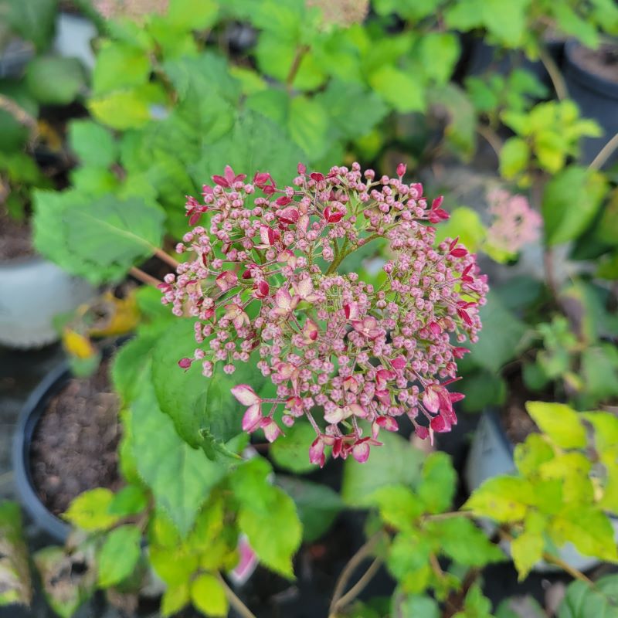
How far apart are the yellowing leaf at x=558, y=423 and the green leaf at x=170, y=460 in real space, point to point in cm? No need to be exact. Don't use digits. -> twenty-three centimetres
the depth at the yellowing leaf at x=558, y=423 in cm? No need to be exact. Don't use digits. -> forty-nine centimetres
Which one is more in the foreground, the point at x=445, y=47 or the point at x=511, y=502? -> the point at x=511, y=502
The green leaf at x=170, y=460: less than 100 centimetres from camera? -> yep
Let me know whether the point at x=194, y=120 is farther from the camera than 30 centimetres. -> yep
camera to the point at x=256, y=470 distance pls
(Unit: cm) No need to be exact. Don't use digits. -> forty-nine centimetres
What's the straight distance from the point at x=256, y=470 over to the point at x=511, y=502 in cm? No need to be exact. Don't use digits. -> fifteen centimetres
